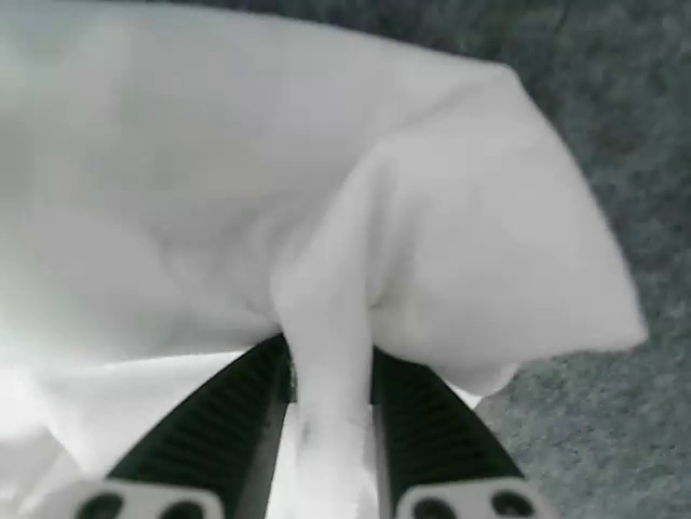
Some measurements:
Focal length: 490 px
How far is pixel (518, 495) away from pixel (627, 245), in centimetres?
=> about 5.8 centimetres
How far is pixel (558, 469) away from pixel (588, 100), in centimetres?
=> about 10.8 centimetres
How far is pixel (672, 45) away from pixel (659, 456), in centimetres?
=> about 11.8 centimetres
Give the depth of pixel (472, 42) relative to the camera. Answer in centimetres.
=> about 8.5 centimetres
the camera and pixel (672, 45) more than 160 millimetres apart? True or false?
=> false
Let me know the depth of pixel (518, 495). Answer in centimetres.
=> about 8.4 centimetres
